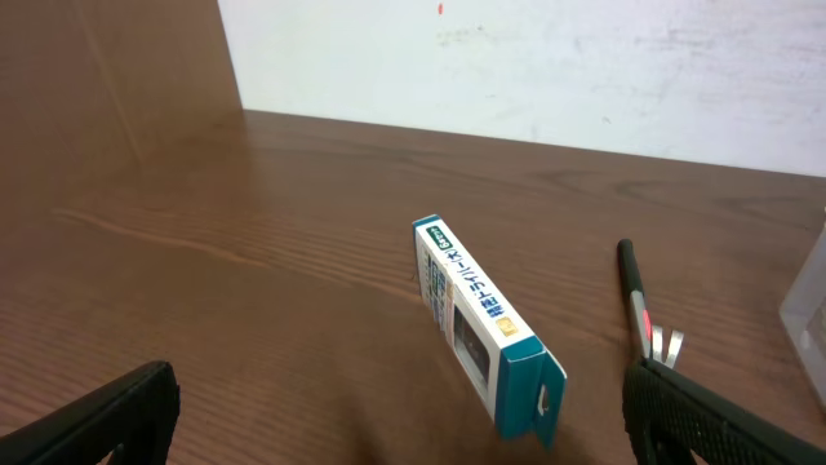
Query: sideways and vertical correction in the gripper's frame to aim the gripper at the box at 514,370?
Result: Right by 5.0 centimetres / down by 8.0 centimetres.
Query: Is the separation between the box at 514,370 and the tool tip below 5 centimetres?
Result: No.
